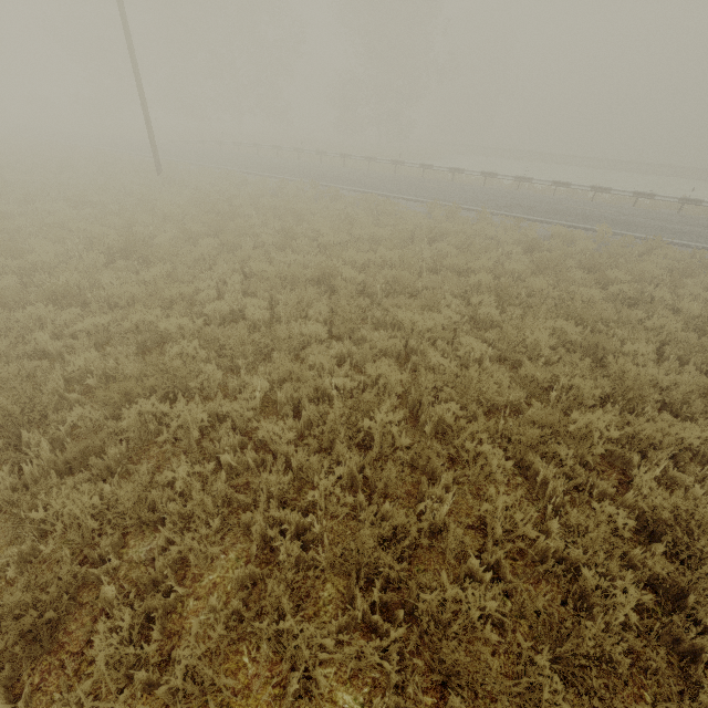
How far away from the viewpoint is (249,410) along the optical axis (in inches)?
181

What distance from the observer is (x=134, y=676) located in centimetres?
247

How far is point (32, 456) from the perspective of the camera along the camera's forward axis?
361 cm

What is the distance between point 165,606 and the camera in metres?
2.92

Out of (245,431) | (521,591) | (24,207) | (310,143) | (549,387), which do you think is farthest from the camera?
(310,143)

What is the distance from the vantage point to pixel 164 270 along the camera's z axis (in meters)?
7.54

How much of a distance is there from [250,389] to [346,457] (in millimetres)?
1674

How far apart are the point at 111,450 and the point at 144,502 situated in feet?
2.63

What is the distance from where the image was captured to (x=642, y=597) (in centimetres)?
282

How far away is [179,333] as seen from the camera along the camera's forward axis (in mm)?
5746

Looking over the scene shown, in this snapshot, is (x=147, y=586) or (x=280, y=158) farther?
(x=280, y=158)

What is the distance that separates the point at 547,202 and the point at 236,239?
1545 centimetres

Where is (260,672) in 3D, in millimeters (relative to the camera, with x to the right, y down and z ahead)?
(-645, 2193, 2441)

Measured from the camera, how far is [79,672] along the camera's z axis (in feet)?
8.64

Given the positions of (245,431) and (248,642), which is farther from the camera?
(245,431)

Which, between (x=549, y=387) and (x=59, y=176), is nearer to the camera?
(x=549, y=387)

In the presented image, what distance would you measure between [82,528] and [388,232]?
10.2m

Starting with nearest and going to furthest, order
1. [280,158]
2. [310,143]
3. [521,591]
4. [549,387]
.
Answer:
[521,591] → [549,387] → [280,158] → [310,143]
